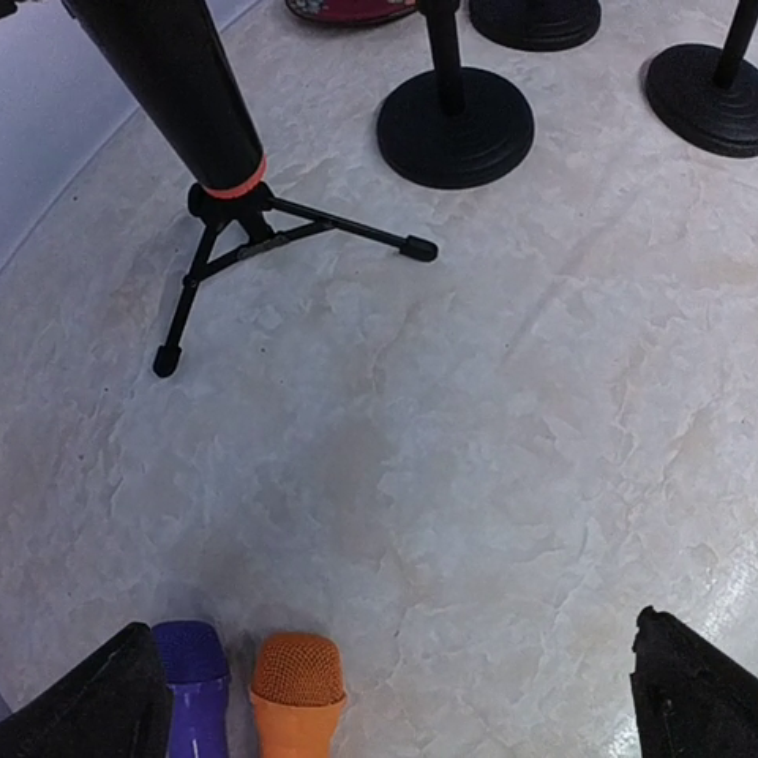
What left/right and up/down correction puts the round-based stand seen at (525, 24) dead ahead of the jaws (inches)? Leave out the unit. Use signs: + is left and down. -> -4.2, -6.9
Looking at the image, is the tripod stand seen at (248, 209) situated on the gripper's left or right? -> left
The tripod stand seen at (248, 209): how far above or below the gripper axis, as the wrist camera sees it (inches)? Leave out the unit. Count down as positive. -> -1.7
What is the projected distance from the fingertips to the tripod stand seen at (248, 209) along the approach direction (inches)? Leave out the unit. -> 9.8
